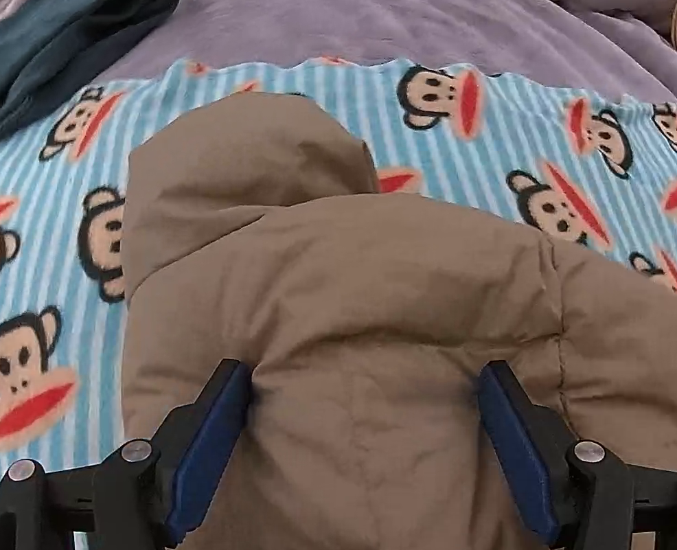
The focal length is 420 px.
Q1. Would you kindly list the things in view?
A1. In view are a brown padded fabric item, a blue striped cloth with monkey faces, a purple plush cover, some dark fabric at the top left and two gripper fingers with blue pads.

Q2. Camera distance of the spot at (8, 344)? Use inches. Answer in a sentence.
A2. The distance from the camera to the spot at (8, 344) is 7.6 inches.

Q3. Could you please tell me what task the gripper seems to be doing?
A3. It seems to be handling or folding a soft, padded piece of fabric.

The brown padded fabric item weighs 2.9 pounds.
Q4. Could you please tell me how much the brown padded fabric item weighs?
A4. 2.9 pounds

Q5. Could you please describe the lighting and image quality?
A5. The lighting is soft and even, and the picture is reasonably clear but slightly soft in its fine detail.

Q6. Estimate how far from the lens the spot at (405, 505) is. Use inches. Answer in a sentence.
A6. From the lens, the spot at (405, 505) is about 3.3 inches away.

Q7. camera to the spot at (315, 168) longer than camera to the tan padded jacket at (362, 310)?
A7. yes

